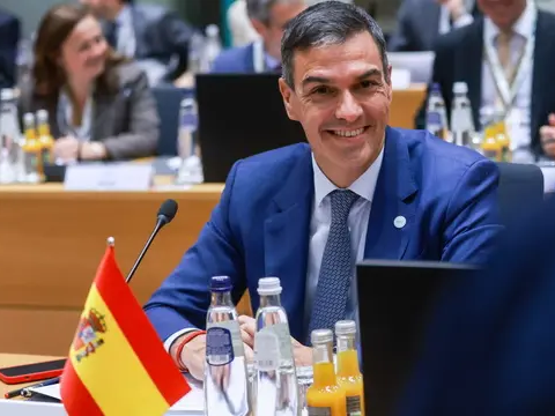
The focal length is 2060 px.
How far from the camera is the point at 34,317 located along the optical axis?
716cm

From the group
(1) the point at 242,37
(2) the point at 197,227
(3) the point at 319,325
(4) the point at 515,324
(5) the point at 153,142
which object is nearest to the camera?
(4) the point at 515,324

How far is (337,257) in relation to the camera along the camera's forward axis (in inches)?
171

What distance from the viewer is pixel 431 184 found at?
4392 millimetres

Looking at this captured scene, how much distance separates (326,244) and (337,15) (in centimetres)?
49

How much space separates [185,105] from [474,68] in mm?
1443

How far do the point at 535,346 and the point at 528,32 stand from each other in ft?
26.6

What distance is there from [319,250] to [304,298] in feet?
0.44

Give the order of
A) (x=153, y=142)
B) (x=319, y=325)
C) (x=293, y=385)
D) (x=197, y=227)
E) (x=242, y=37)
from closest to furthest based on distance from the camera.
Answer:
(x=293, y=385) → (x=319, y=325) → (x=197, y=227) → (x=153, y=142) → (x=242, y=37)

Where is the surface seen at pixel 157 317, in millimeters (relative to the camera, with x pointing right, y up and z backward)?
(-257, -235, -4438)

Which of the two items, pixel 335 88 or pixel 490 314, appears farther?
pixel 335 88

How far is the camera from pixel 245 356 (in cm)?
346

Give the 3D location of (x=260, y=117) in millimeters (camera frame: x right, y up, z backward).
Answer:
(-53, 290, -6588)

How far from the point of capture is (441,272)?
90.8 inches

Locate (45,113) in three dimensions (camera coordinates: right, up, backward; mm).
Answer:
(-955, 388, -8503)

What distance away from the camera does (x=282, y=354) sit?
320 cm

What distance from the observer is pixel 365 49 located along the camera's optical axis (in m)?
4.40

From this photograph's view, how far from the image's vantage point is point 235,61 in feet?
32.6

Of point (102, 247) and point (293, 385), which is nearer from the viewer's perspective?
point (293, 385)

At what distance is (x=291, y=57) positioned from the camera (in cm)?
454

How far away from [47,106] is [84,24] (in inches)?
16.0

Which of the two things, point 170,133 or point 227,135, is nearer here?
point 227,135

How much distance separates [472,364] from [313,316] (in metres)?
3.46
